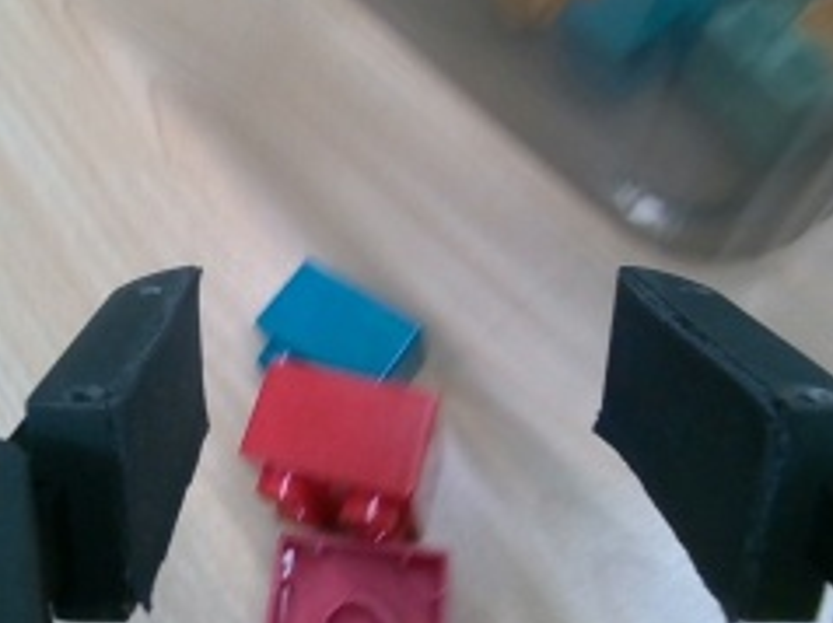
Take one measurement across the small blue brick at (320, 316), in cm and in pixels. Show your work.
Real span ≈ 3.4 cm
Opposite edges: (261, 313), (418, 323)
Span in the image = sqrt((418 - 261)^2 + (323 - 313)^2) = 157 px
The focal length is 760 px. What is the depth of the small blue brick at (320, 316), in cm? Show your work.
Depth = focal length * real span / span in the image = 760 * 3.4 / 157 = 16.5 cm
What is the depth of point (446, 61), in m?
0.214
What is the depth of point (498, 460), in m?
0.156
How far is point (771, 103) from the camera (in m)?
0.187
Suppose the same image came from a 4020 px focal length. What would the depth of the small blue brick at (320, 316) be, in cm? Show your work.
Depth = focal length * real span / span in the image = 4020 * 3.4 / 157 = 87.1 cm
